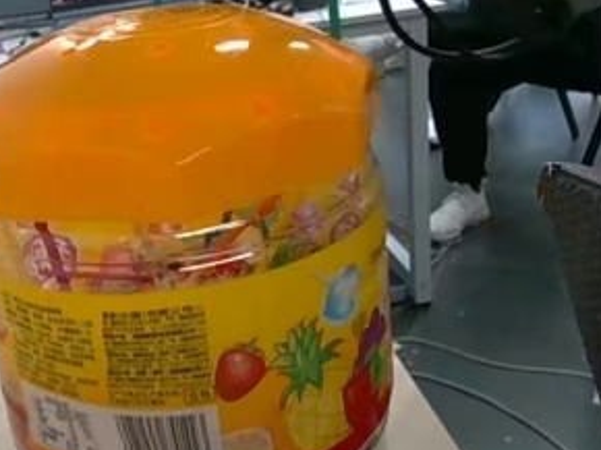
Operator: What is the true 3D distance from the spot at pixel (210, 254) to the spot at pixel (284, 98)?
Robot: around 4.5 cm
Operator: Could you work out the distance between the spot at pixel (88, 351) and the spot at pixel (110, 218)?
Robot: around 3.8 cm
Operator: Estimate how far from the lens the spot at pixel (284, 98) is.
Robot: around 21.5 cm
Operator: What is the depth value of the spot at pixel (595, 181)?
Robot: around 9.3 cm
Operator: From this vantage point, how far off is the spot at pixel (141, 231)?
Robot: around 20.9 cm
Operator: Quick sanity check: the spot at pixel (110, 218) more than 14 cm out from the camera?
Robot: yep
